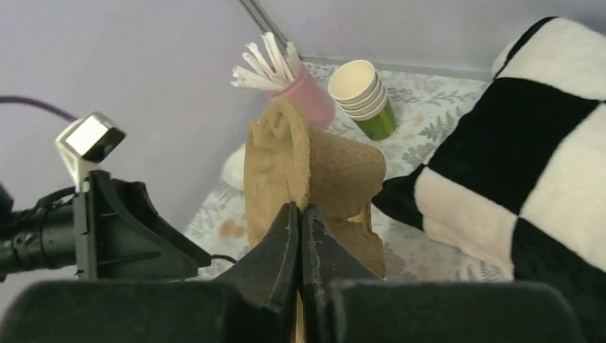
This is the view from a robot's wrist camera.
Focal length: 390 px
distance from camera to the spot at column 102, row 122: 36.9 centimeters
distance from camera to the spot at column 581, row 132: 40.0 centimeters
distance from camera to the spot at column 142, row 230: 33.4 centimeters
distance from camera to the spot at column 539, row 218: 41.4 centimeters
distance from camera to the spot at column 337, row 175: 15.3 centimeters
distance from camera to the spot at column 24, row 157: 70.9 centimeters
